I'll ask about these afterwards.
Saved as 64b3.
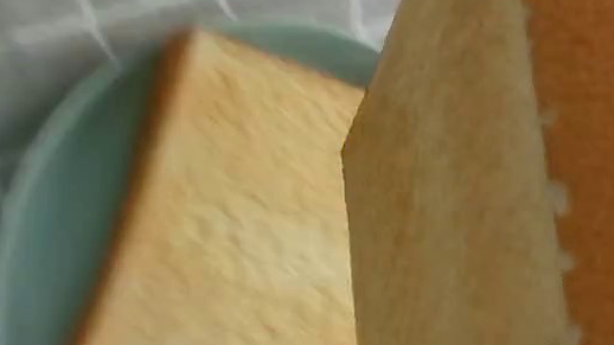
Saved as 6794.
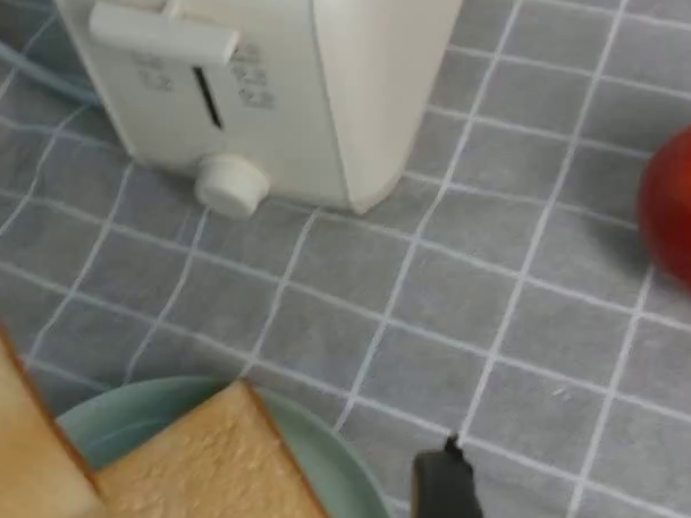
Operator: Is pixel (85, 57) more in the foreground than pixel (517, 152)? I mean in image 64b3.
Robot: No.
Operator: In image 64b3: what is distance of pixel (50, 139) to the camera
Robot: 31.3 cm.
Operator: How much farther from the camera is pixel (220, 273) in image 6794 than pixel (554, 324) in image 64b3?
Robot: 37.1 cm.
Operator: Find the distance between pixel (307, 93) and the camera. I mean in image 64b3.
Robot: 33.3 cm.
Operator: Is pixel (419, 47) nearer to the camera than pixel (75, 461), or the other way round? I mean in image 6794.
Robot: Pixel (75, 461).
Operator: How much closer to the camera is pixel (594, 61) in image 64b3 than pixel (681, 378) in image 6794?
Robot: 31.4 cm.
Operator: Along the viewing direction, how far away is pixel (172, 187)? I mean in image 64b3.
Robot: 30.3 cm.
